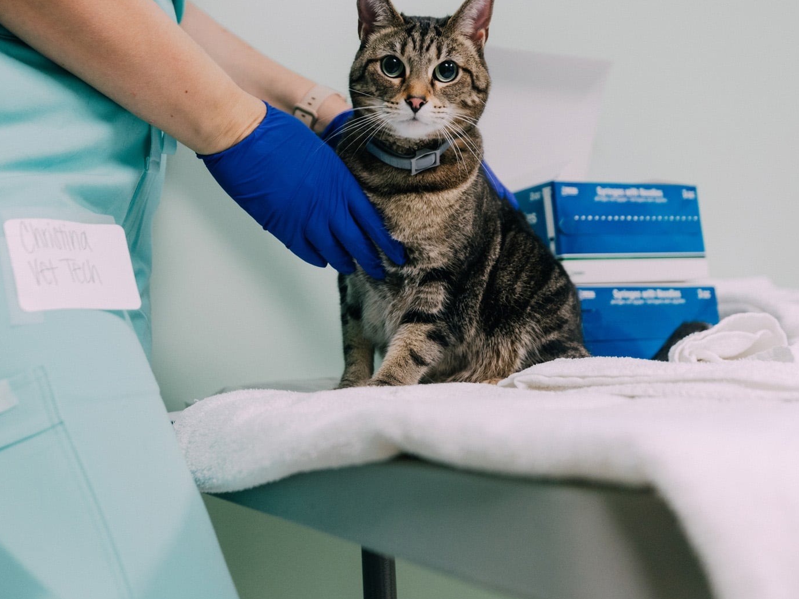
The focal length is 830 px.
**Question:** Estimate the distance between the camera and the stacked blue boxes at (627, 259). I need it in m. Roughly is fine.
**Answer:** Around 0.98 meters

**Question:** Estimate the distance between the camera and the tabby cat at (439, 212). I need it in m. Roughly is fine.
**Answer:** Around 0.82 meters

**Question:** Estimate the distance between the camera and the blue nitrile glove at (303, 196). I need it in m. Roughly is fine.
**Answer:** Around 0.74 meters

**Question:** Estimate the distance between the camera and the point at (691, 114). I need it in m. Roughly is fine.
**Answer:** Around 1.28 meters

**Question:** Estimate the distance between the camera and the point at (393, 79). I need it in m. Roughly is fine.
**Answer:** Around 0.85 meters

**Question:** Estimate the distance between the camera and the point at (552, 452). I need it in m. Roughly is fine.
**Answer:** Around 0.35 meters

**Question:** What's the range from the camera to the point at (413, 96)? I need it in m. Roughly is fine.
**Answer:** Around 0.82 meters

**Question:** The tabby cat at (439, 212) to the stacked blue boxes at (627, 259), how far? I need it in m. Roughly is fine.
**Answer:** Around 0.29 meters

